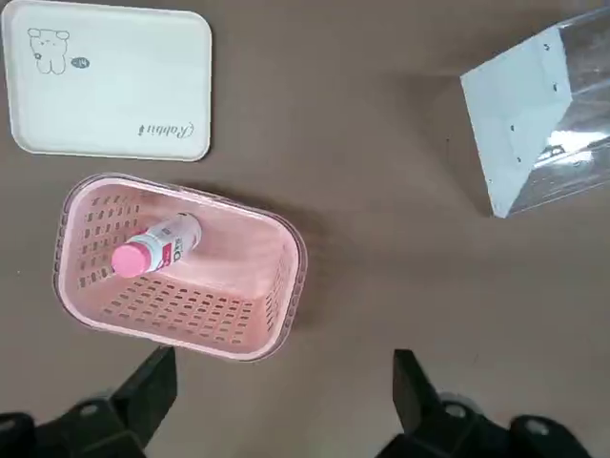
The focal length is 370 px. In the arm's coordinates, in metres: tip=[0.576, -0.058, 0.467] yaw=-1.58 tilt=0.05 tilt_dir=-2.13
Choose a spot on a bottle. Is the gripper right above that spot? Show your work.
Bottle: pixel (149, 252)
Going straight down, the gripper lands at: (293, 239)
Offset right in the image ≈ -0.166 m
Offset up in the image ≈ -0.009 m
Image right, in the arm's axes = (cos(yaw), sin(yaw)) = (cos(-1.58), sin(-1.58)) = (-0.009, -1.000)
Image up, in the arm's axes = (-sin(yaw), cos(yaw)) = (1.000, -0.009)
Move = offset right × image right + offset up × image up = -0.166 × (-0.009, -1.000) + (-0.009) × (1.000, -0.009) = (-0.008, 0.166) m
Goal = tip + move = (0.576, -0.058) + (-0.008, 0.166) = (0.568, 0.108) m
Distance to move = √((-0.008)² + 0.166²) = 0.166 m
Lined up (within 0.02 m)? 0.166 ≥ 0.02, so no
